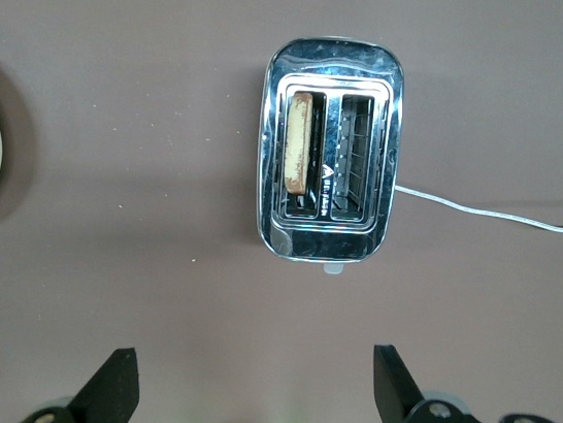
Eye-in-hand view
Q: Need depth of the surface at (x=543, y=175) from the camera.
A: 61.5 centimetres.
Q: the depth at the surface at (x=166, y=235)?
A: 63.4 centimetres.
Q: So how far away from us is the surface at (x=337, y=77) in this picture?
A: 40.9 centimetres.
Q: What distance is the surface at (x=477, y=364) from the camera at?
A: 68.6 centimetres.
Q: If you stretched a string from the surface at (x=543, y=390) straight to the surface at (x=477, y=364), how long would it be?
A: 13.3 centimetres.
